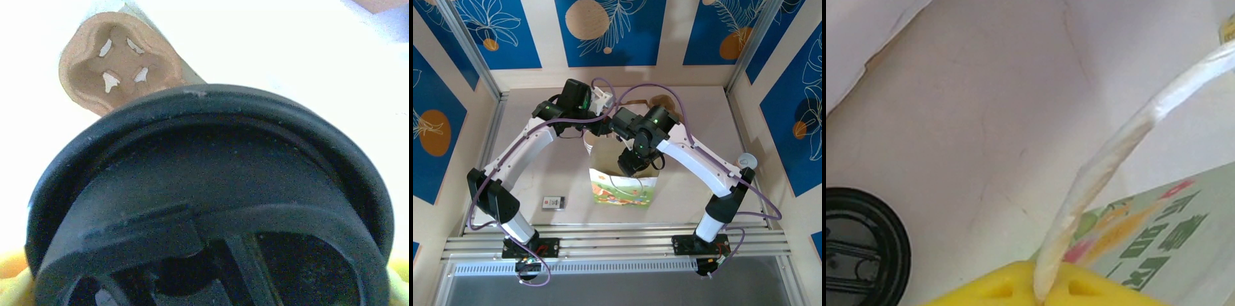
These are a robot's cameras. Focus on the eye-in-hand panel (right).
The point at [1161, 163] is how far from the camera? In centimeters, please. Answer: Looks like 45.6cm.
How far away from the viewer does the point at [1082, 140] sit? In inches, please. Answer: It's about 16.9in away.
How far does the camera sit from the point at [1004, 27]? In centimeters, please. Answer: About 42.5cm from the camera.
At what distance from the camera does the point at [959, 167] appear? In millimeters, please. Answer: The camera is 384mm from the point at [959, 167].
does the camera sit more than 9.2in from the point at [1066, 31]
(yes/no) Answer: yes
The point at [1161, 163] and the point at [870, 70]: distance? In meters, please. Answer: Best guess: 0.252m.
